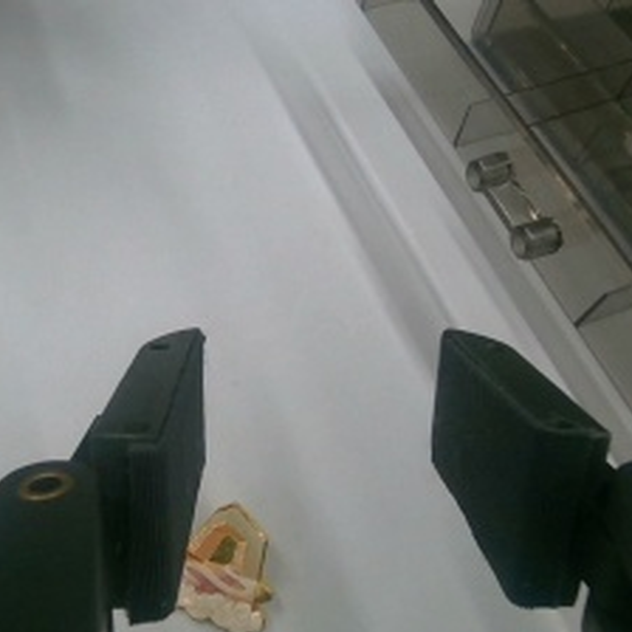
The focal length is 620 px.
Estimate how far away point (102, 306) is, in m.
0.20
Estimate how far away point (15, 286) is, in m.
0.20
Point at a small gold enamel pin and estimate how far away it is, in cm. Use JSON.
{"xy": [224, 591], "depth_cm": 15.9}
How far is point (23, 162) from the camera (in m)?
0.23
